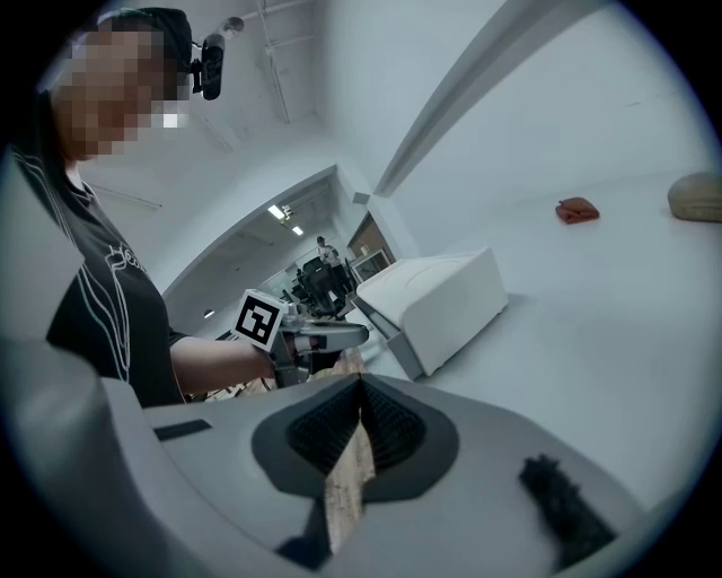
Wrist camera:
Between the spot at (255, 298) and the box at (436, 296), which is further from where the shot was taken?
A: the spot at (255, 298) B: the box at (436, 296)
A
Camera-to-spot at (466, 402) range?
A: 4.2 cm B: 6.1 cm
B
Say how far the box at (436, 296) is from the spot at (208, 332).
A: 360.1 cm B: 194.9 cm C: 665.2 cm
C
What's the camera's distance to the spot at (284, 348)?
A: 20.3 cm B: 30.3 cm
A
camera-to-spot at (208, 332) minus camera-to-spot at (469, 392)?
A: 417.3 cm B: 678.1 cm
A
